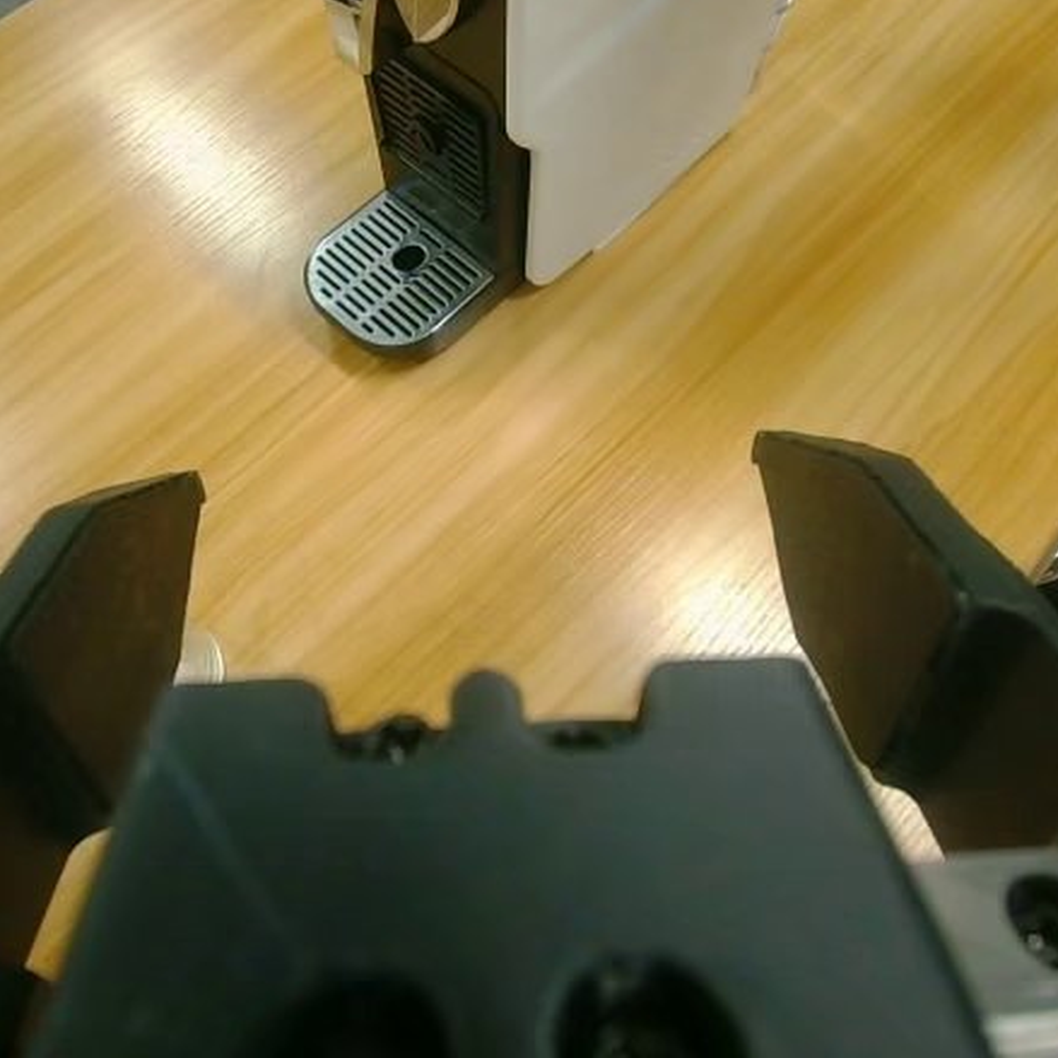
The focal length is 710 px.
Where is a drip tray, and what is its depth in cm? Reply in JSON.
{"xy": [391, 280], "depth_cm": 36.5}
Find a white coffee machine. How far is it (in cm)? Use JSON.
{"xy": [557, 56], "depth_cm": 26.1}
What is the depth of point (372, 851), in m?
0.048
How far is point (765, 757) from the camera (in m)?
0.053
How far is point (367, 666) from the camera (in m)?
0.323
